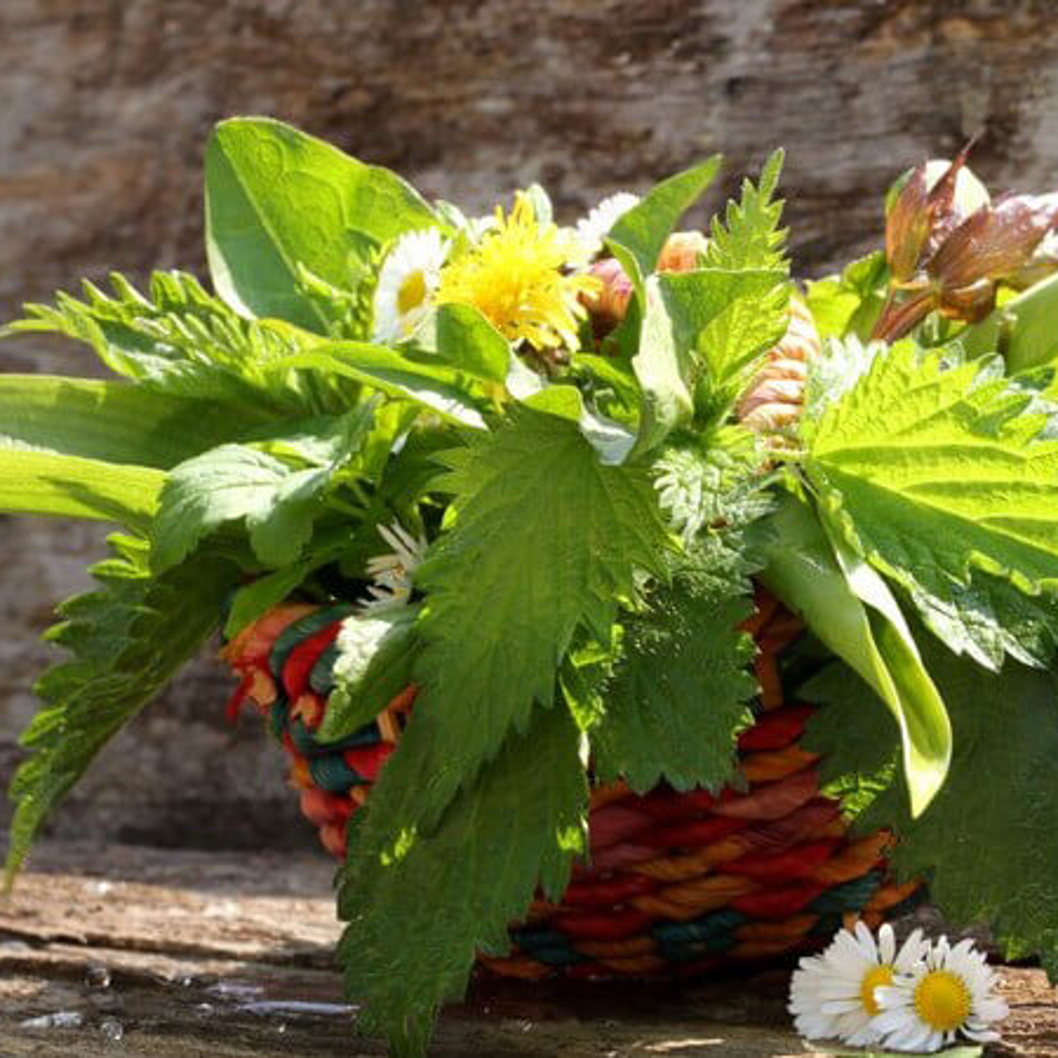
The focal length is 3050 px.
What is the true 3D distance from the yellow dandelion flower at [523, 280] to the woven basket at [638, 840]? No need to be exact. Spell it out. ten centimetres
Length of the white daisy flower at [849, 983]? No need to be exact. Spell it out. three centimetres
